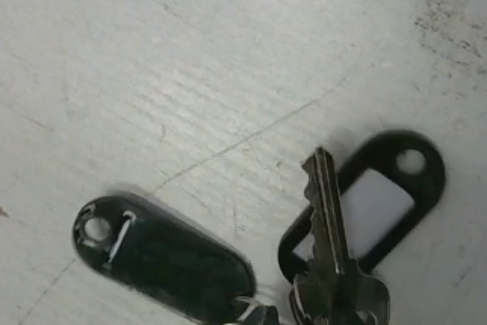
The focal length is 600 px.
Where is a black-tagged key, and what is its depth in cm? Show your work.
Position in the image: (127, 239)
Opposite edges: (78, 214), (243, 297)
Size in the image = sqrt((243 - 78)^2 + (297 - 214)^2) = 185 px
True size ≈ 4.8 cm
Depth = focal length * true size / size in the image = 600 * 4.8 / 185 = 15.6 cm
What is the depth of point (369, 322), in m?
0.15
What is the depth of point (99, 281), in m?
0.17
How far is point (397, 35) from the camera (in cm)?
12.3
